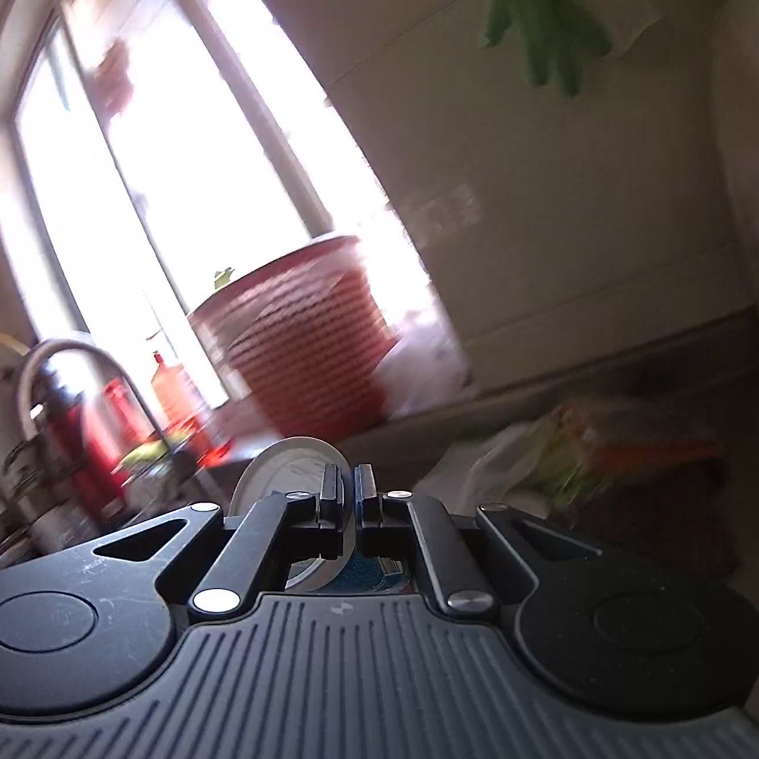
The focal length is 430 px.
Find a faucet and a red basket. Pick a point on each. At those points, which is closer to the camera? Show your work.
Faucet: pixel (194, 480), depth: about 56.9 cm
Red basket: pixel (300, 325), depth: about 44.9 cm
Depths: 44.9 < 56.9
Closer to the camera: red basket
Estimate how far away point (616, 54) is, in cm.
22.8
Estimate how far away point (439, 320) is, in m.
0.461
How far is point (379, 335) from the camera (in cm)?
46.2
